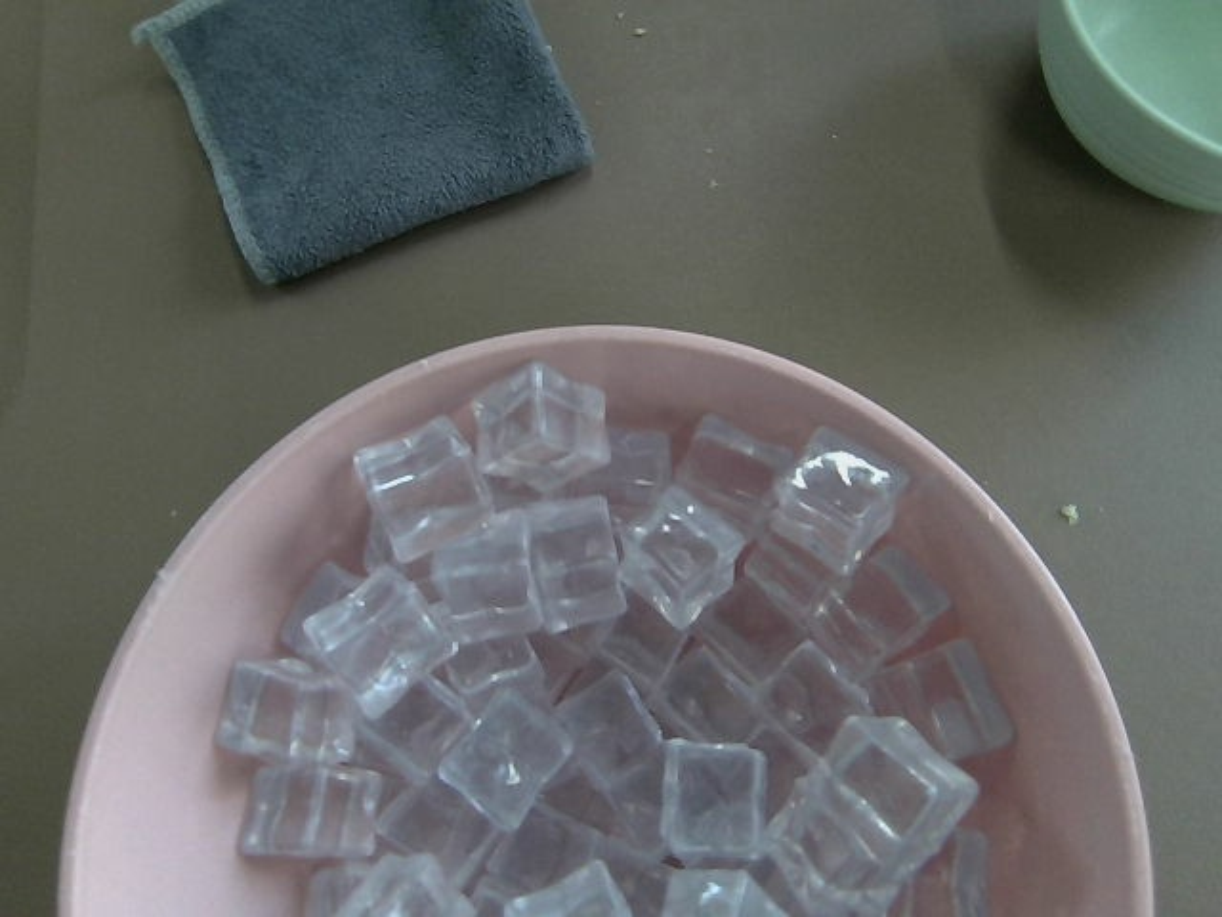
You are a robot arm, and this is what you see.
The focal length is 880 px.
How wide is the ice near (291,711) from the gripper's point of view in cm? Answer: Looks like 2.8 cm.
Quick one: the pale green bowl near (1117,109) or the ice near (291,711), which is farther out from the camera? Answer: The pale green bowl is deeper.
